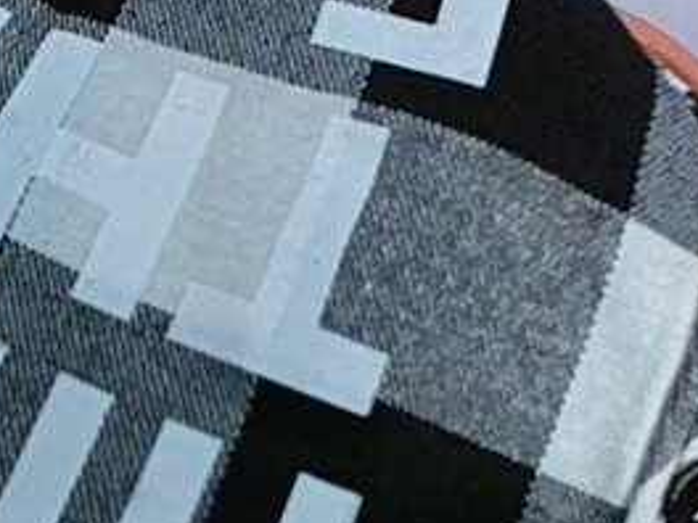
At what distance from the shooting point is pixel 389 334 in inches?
4.48

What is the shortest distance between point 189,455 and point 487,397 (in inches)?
1.50

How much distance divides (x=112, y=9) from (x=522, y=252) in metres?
0.07

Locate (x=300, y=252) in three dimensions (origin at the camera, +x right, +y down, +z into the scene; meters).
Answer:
(-0.006, -0.001, 0.115)

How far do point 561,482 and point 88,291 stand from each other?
6.5 centimetres

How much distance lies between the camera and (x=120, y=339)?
0.11 meters

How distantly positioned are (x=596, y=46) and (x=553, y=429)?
2.07 inches

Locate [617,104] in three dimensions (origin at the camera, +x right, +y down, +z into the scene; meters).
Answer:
(0.037, -0.022, 0.121)

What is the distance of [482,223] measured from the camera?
0.12m

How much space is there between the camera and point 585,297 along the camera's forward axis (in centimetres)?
11.6

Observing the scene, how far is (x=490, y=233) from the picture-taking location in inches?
4.58

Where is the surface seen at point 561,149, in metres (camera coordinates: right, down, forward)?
(0.028, -0.015, 0.118)

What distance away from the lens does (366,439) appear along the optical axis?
0.363 ft

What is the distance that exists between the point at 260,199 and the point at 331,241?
1.1 cm

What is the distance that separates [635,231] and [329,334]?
0.141 feet

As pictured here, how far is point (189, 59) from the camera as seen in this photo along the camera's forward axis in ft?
0.40

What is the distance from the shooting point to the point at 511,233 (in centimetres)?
11.6

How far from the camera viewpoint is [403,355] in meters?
0.11
